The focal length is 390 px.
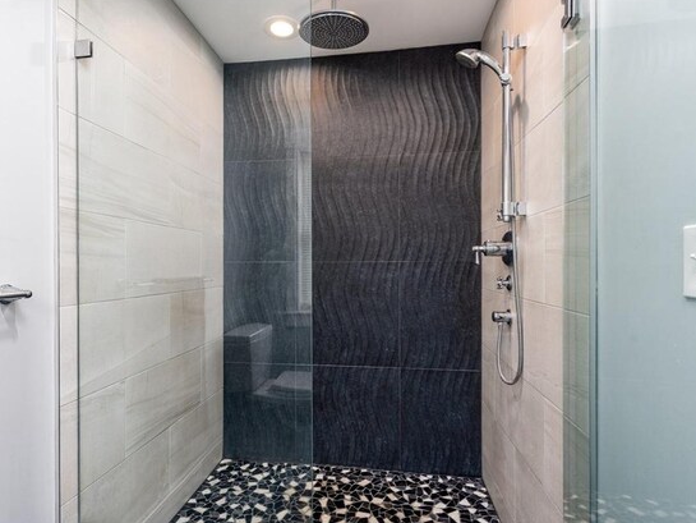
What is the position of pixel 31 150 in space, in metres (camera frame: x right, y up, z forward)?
(-0.85, 0.30, 1.01)

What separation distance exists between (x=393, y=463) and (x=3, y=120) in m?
2.23

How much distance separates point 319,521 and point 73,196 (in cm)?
162

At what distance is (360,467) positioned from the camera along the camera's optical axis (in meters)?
2.20

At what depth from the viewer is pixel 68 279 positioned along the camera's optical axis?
1108 millimetres

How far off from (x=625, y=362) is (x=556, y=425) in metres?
0.38

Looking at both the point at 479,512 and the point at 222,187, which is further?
the point at 479,512

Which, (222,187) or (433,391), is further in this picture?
(433,391)

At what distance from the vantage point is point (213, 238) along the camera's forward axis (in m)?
1.33

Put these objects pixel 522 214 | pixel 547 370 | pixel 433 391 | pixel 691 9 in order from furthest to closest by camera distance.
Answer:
1. pixel 433 391
2. pixel 522 214
3. pixel 547 370
4. pixel 691 9

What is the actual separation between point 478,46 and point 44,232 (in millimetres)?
2187

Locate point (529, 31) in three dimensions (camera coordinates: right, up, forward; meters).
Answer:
(0.62, 0.79, 1.39)

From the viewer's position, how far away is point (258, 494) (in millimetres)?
1277

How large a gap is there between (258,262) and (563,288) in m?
0.91

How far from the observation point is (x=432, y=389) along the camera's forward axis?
2174 mm

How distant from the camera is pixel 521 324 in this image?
4.80 ft

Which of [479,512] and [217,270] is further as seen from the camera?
[479,512]

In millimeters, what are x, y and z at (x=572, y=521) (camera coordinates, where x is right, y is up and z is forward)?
(570, -662, 1026)

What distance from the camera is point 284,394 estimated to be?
1.33 metres

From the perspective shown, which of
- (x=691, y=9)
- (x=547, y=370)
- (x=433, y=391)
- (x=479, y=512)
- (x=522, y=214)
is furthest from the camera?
(x=433, y=391)

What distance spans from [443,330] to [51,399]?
1.76 meters

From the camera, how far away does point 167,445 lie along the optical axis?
1342 mm

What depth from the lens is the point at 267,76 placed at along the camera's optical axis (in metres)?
1.30
